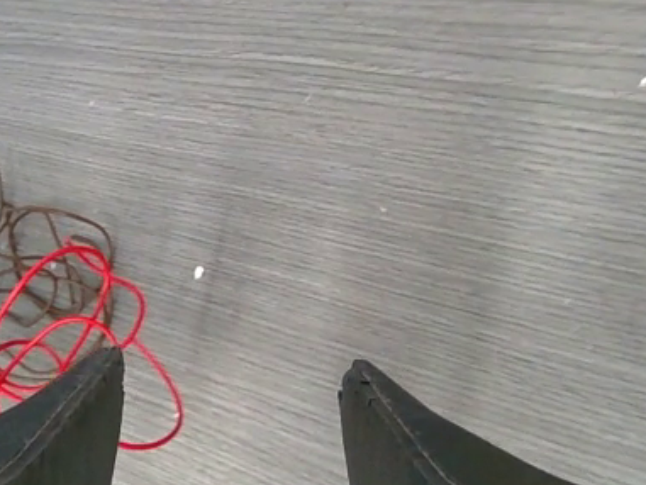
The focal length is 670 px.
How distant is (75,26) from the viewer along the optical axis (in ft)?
0.98

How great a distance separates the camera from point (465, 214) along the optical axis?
23.8 cm

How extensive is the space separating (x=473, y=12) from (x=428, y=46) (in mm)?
18

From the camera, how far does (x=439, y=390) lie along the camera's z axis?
0.24 meters

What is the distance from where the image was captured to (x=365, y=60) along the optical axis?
9.95 inches

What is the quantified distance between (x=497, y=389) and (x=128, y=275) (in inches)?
6.25

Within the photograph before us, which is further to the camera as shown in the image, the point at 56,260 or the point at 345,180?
the point at 56,260

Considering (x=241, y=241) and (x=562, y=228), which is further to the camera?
(x=241, y=241)

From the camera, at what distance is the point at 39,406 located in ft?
0.33

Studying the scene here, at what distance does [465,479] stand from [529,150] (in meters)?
0.17

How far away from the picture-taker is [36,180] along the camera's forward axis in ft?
1.00

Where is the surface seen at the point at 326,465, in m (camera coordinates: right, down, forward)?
(0.001, 0.086, 0.251)

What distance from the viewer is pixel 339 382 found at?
25.1 centimetres

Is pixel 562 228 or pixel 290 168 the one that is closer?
pixel 562 228

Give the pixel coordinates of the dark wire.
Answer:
(19, 243)

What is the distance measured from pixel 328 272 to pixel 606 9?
0.410ft

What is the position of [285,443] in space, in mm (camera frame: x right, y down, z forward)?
(-15, 79, 257)

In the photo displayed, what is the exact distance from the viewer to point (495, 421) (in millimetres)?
232
